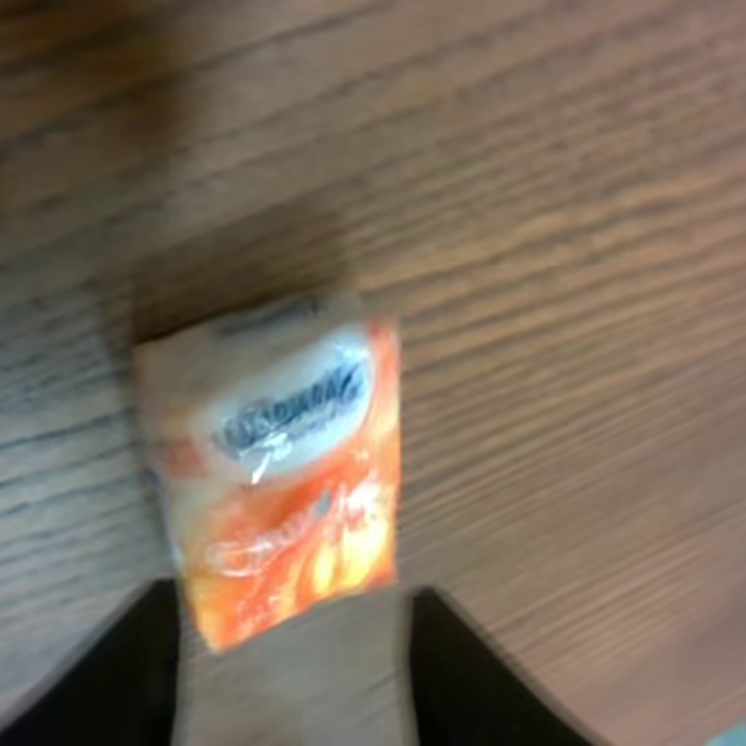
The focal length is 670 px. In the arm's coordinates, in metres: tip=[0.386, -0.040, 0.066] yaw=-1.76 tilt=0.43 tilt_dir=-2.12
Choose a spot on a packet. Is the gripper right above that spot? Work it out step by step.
Packet: pixel (268, 386)
Spot straight below the gripper: (214, 451)
Error right in the picture ≈ 0.012 m
Error up in the picture ≈ 0.010 m
Picture right, in the arm's axes = (cos(yaw), sin(yaw)) = (cos(-1.76), sin(-1.76)) = (-0.188, -0.982)
Picture up, in the arm's axes = (-sin(yaw), cos(yaw)) = (0.982, -0.188)
Move = error right × picture right + error up × picture up = 0.012 × (-0.188, -0.982) + 0.010 × (0.982, -0.188) = (0.008, -0.014) m
Target = tip + move = (0.386, -0.040) + (0.008, -0.014) = (0.394, -0.054) m
Distance to move = √(0.008² + (-0.014)²) = 0.016 m
Lined up (within 0.02 m)? 0.016 < 0.02, so yes
